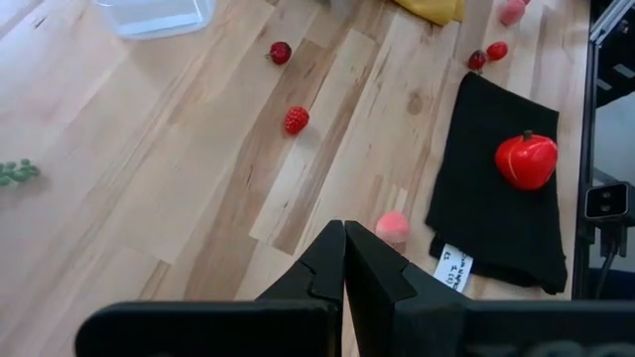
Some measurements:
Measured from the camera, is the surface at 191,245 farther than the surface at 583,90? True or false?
False
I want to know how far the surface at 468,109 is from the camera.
0.397 metres from the camera.
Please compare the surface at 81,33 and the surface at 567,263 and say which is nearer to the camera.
Should be the surface at 81,33.
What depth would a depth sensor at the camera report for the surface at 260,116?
0.324 metres or so.
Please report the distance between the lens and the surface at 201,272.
Estimated at 0.270 metres.
